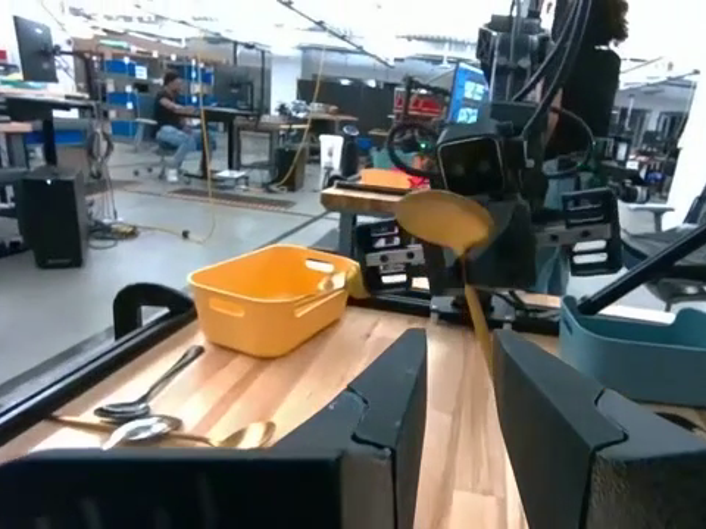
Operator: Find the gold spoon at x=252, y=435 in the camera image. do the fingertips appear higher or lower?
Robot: higher
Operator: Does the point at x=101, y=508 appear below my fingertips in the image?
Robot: yes
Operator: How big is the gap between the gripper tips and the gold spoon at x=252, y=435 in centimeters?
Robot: 35.6
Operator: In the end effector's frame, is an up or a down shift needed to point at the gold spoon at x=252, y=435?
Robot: down
